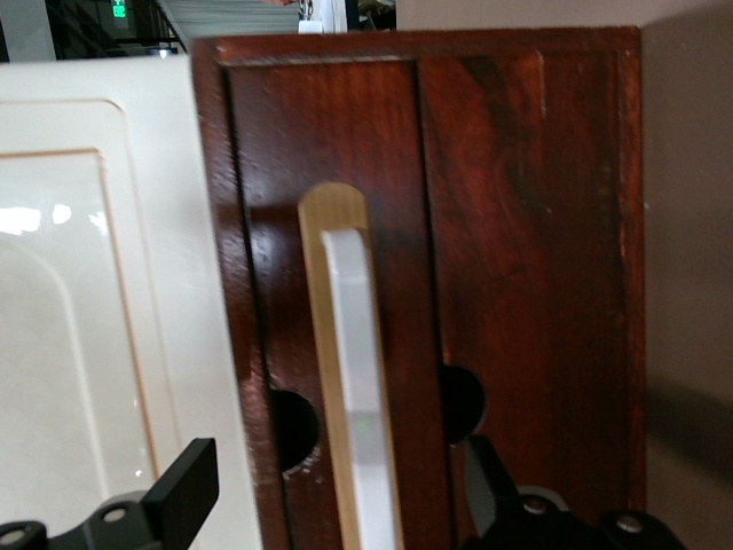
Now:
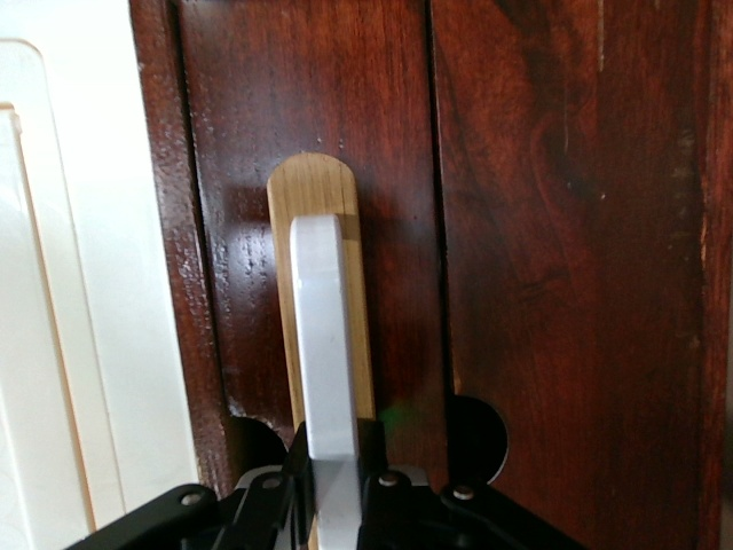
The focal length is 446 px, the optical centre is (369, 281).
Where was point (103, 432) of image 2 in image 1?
[165, 408]
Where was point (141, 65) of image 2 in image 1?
[200, 117]
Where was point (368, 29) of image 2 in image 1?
[373, 89]
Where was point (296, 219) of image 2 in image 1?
[325, 232]
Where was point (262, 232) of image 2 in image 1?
[294, 243]
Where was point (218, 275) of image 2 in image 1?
[260, 278]
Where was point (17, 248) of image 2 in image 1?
[98, 261]
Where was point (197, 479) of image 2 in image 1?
[242, 443]
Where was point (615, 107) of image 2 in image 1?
[555, 144]
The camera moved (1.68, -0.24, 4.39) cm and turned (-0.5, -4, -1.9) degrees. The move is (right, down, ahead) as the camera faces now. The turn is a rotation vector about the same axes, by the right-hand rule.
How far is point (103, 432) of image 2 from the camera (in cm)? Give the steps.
Match in image 1: (165, 408)
Lens distortion: small
Without the rotation = (165, 408) rotated by (0.5, 4, 1.9) degrees = (198, 394)
Parallax in x = 198 - 103 = 95 px
Pixels from centre = 198 - 369 = -171 px
Depth = (focal length × move right - pixels from centre × move ahead) / parallax = (446 × 1.68 - (-171) × 4.39) / 95 = (749.28 - (-750.69)) / 95 = 1499.97 / 95 = 15.8 cm
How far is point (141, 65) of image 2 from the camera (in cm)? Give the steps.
Match in image 1: (200, 117)
Lens distortion: small
Without the rotation = (200, 117) rotated by (0.5, 4, 1.9) degrees = (240, 112)
Parallax in x = 240 - 141 = 99 px
Pixels from centre = 240 - 369 = -129 px
Depth = (focal length × move right - pixels from centre × move ahead) / parallax = (446 × 1.68 - (-129) × 4.39) / 99 = (749.28 - (-566.31)) / 99 = 1315.59 / 99 = 13.3 cm
